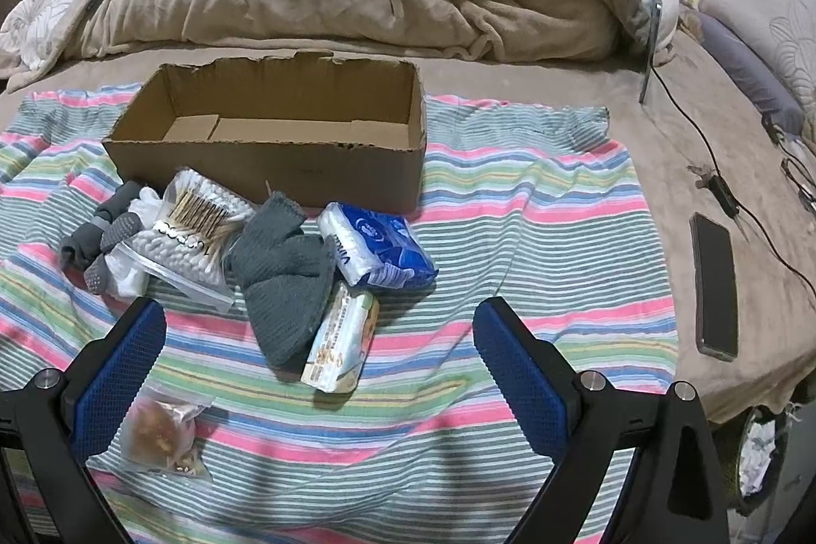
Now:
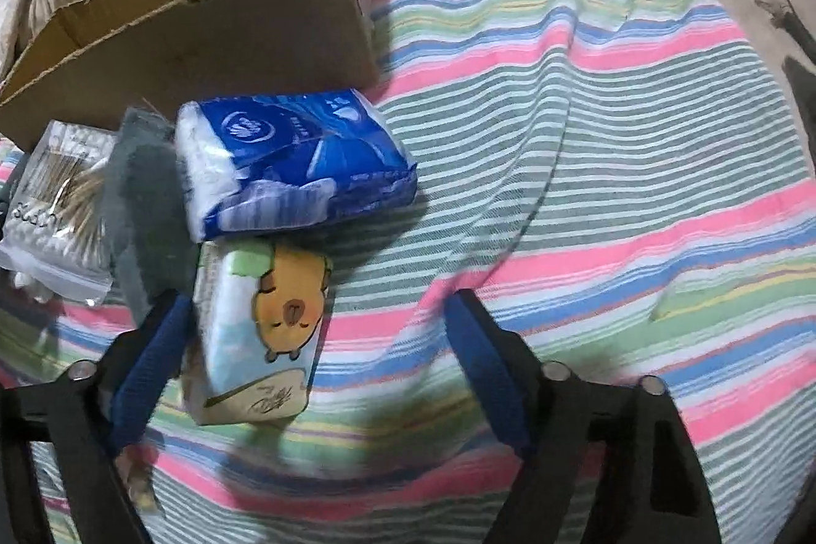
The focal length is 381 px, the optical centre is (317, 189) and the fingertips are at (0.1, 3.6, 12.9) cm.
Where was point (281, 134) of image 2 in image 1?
[387, 240]
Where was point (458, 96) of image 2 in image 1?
[457, 229]
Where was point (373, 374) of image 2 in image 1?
[402, 368]
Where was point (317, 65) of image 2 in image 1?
[388, 198]
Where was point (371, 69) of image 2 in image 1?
[414, 205]
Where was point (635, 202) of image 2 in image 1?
[546, 299]
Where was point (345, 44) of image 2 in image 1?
[408, 191]
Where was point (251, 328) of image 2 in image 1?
[360, 337]
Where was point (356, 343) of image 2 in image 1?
[390, 352]
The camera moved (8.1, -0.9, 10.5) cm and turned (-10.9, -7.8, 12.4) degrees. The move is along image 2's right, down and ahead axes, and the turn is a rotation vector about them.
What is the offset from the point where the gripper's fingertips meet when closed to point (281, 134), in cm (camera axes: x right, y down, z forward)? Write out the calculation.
In image 1: (387, 240)
Lens distortion: small
Corrected for the turn = (387, 240) rotated by (10.9, 7.8, -12.4) degrees = (444, 146)
Shift in x = 444 - 281 = 163 px
Pixels from centre = 444 - 317 = 127 px
Depth = (focal length · move right - pixels from centre · move ahead) / shift = (381 · 8.1 - 127 · 10.5) / 163 = (3086.1 - 1333.5) / 163 = 1752.6 / 163 = 10.8 cm
Right of the camera = (x - centre x) · depth / focal length = (281 - 317) · 10.8 / 381 = -1.0 cm
Down from the camera = (y - centre y) · depth / focal length = (134 - 189) · 10.8 / 381 = -1.6 cm
Offset = (right, down, depth) - fingertips = (-1.0, -1.6, 10.8) - (0.1, 3.6, 12.9) = (-1.1, -5.2, -2.1) cm
Between the fingers? no
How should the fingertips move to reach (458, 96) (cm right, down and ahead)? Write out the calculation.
In image 1: (457, 229)
Lens distortion: too large to triangulate
Depth by eye ≈ 14.2 cm
Right of the camera ≈ 5.6 cm
Down from the camera ≈ -3.7 cm
Offset = (right, down, depth) - fingertips = (5.6, -3.7, 14.2) - (0.1, 3.6, 12.9) = (5.5, -7.3, 1.3) cm
Between the fingers? no
